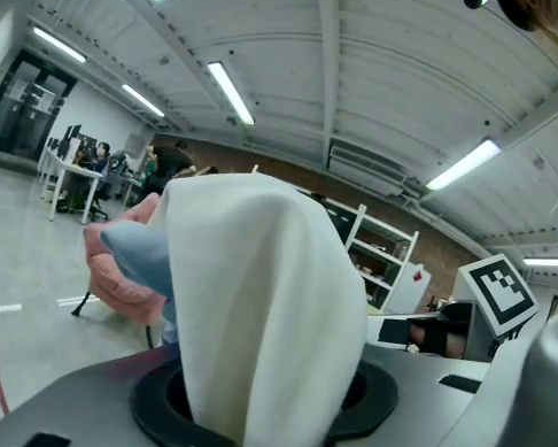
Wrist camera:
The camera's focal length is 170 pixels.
What's the distance to pixel x=301, y=183 from the camera position?
a. 7.3 m
b. 1.8 m
c. 3.6 m
d. 0.9 m
c.
how far away is pixel x=322, y=154 from the camera in this shot
a. 3.5 m
b. 5.4 m
c. 8.3 m
d. 12.9 m
a.
Can you tell me whether the cloth at x=256, y=334 or pixel x=242, y=110 is closer to the camera?
a. the cloth at x=256, y=334
b. pixel x=242, y=110
a.
